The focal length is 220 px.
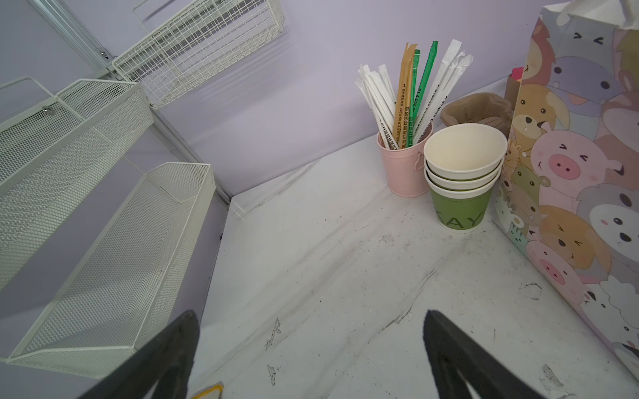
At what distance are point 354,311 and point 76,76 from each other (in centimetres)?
66.0

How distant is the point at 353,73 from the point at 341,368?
1.836ft

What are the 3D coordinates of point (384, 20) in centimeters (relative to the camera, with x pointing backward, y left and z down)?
(-48.3, -15.5, -35.5)

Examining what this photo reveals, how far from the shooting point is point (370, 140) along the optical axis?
61.2 cm

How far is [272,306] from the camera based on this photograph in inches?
16.47

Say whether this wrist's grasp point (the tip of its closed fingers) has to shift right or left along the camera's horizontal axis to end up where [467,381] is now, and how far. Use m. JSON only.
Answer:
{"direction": "right", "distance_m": 0.050}

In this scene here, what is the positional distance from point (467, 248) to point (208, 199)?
0.476 metres

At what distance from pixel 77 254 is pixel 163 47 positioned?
1.302 feet

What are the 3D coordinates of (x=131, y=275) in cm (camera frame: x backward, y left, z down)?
(-39.3, 31.8, 12.9)

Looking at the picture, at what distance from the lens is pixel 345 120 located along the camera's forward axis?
2.041 feet

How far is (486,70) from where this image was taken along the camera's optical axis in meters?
0.565

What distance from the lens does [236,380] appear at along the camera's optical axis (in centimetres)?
36.2

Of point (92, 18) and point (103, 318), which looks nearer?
point (103, 318)

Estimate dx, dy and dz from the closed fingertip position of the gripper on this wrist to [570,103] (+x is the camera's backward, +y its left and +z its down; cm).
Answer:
(-8.4, -20.5, -12.0)

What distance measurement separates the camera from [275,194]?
63.8 cm

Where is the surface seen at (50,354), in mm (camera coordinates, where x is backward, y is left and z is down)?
(-247, 289, 163)

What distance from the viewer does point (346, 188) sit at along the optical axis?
53.5 cm

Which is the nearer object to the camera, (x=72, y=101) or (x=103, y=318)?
(x=103, y=318)

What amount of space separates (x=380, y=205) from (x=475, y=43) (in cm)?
43.2

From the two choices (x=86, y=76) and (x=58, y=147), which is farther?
(x=86, y=76)

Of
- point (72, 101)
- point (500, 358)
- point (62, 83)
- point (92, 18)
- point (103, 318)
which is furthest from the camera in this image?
point (92, 18)

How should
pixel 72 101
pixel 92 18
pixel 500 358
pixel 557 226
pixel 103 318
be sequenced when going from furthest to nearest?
pixel 92 18
pixel 72 101
pixel 103 318
pixel 500 358
pixel 557 226

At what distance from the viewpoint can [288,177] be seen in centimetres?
66.4

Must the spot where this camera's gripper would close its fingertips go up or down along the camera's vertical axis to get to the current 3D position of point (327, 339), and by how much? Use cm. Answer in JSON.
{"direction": "down", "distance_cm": 15.4}

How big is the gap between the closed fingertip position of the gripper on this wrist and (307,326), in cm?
31.3

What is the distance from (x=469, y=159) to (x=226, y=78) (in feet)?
1.729

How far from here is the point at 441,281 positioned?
12.98 inches
